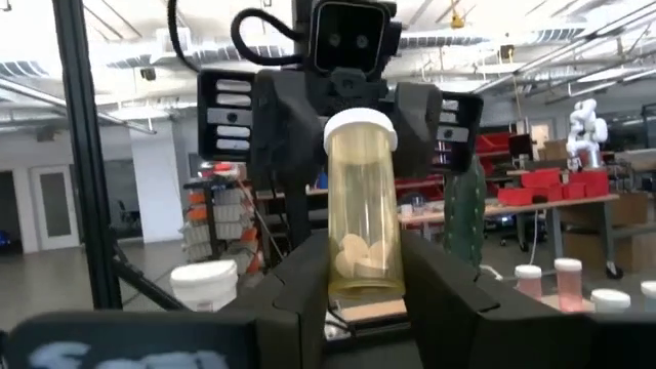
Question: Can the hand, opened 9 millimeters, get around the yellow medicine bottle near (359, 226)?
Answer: No.

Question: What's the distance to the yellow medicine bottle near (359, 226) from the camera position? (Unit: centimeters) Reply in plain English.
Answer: In this image, the depth of the yellow medicine bottle near (359, 226) is roughly 9.7 centimeters.

